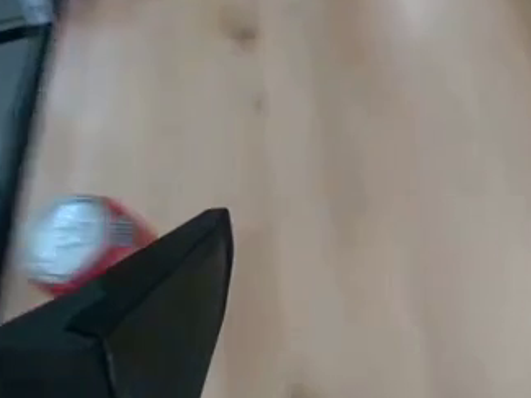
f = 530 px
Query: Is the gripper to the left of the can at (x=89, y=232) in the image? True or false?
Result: False
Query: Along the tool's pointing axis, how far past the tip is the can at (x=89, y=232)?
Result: About 175 millimetres
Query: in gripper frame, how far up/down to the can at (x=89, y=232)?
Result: Down 96 millimetres
